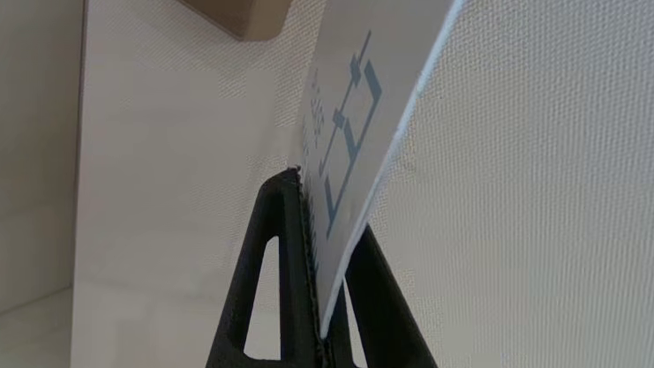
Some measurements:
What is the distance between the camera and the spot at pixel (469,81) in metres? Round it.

0.20 m

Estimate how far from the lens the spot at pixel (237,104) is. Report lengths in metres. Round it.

0.26 m

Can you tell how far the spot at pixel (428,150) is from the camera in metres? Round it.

0.22 m

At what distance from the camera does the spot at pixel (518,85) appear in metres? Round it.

0.19 m

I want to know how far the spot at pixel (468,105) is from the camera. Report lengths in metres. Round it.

0.20 m

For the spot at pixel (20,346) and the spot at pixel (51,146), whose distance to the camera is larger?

the spot at pixel (20,346)

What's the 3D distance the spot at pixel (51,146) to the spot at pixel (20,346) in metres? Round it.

0.39 m

